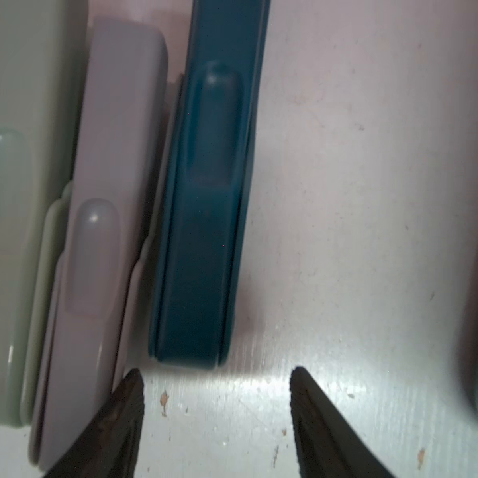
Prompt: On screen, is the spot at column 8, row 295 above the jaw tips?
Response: Yes.

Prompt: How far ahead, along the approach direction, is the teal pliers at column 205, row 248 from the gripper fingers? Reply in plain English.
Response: The forward distance from the fingertips along the approach axis to the teal pliers at column 205, row 248 is 0.3 inches.

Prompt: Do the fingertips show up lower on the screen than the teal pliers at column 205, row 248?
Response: Yes.

